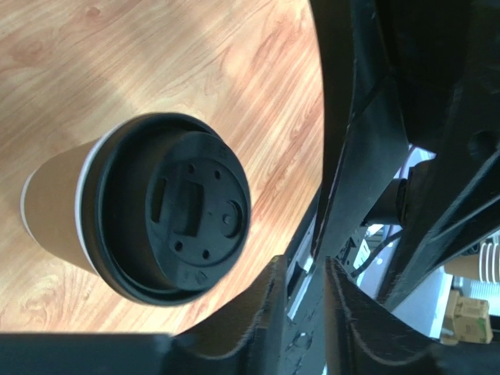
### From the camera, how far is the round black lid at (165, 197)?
16.2 cm

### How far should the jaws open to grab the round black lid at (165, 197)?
7.7 cm

